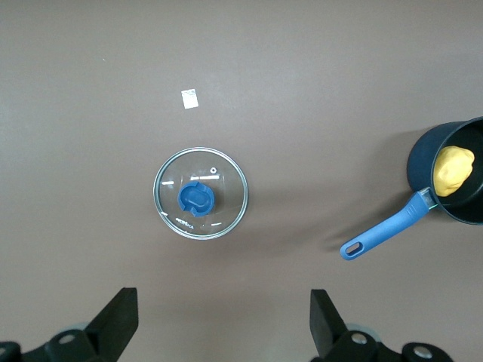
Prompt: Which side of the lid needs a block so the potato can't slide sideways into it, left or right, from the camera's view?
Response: right

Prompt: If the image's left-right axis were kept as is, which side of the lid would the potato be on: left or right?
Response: right

